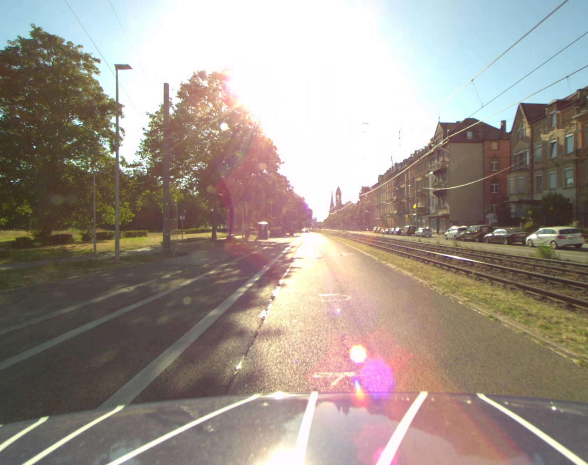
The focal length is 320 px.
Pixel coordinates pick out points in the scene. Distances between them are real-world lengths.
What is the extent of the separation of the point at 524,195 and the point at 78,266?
154 feet

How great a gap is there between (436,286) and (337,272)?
3506 millimetres

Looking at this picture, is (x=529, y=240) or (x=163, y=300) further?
(x=529, y=240)

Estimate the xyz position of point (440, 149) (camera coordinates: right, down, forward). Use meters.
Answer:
(25.20, -14.08, 53.30)

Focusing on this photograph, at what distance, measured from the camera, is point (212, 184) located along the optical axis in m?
32.7

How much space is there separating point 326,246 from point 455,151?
1434 inches

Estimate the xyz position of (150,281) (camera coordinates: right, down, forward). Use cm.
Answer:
(-456, 156, 1077)

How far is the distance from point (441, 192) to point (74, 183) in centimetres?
5006

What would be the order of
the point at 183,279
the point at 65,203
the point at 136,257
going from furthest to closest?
the point at 65,203 > the point at 136,257 > the point at 183,279

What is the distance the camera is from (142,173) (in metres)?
26.2

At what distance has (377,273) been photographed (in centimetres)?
1050

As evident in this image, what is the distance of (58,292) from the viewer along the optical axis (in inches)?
357

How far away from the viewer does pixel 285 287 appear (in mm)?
8965

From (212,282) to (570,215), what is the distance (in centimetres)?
3879

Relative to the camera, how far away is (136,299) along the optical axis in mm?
8383

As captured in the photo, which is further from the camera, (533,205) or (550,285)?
(533,205)

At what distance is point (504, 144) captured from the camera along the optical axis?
4893cm

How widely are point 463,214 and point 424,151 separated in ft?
59.8

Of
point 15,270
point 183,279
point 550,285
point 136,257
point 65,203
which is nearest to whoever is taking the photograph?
point 550,285

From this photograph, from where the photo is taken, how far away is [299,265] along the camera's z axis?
13846mm

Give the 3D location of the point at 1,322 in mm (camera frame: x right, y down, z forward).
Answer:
(-5266, 1631, 6272)

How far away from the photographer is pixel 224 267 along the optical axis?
14.7 meters
